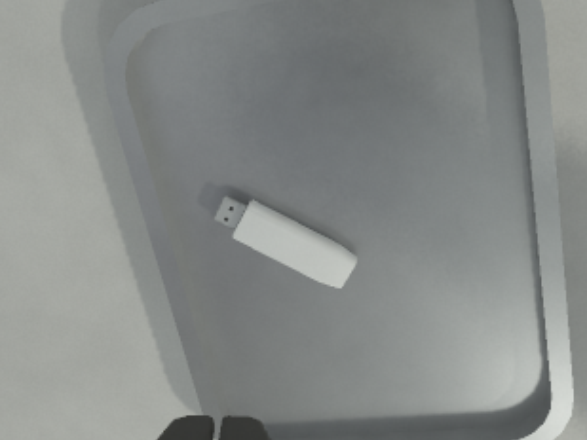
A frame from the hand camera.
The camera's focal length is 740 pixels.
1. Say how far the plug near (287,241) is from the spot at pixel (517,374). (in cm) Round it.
8cm
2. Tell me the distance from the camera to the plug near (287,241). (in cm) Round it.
21cm
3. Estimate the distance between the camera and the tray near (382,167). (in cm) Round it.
20cm
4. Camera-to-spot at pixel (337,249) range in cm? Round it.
21cm
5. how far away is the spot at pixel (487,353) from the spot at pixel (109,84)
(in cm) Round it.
13cm
